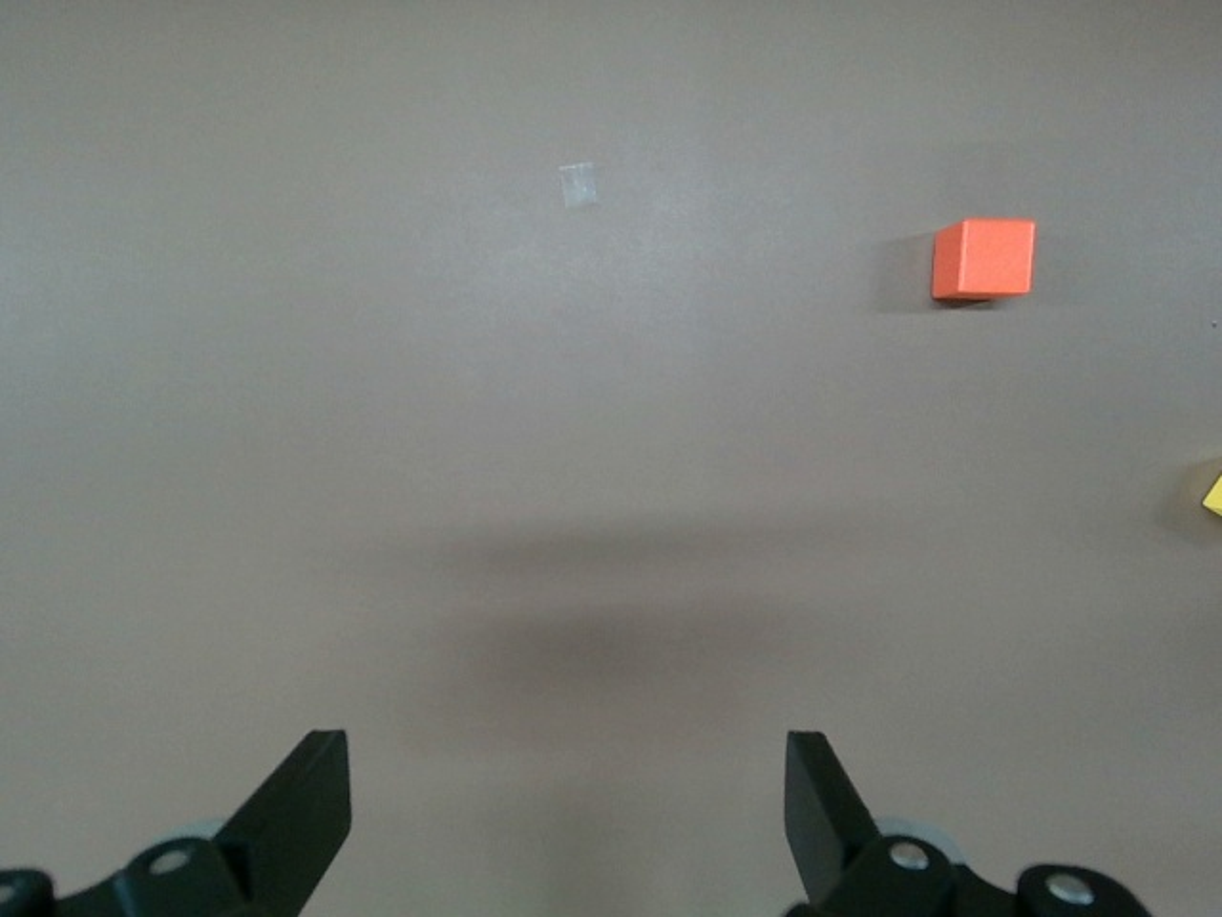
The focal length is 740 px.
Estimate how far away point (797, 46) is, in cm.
52.9
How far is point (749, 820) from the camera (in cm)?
61.2
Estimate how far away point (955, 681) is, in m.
0.59
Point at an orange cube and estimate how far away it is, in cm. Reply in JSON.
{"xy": [982, 256], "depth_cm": 50.6}
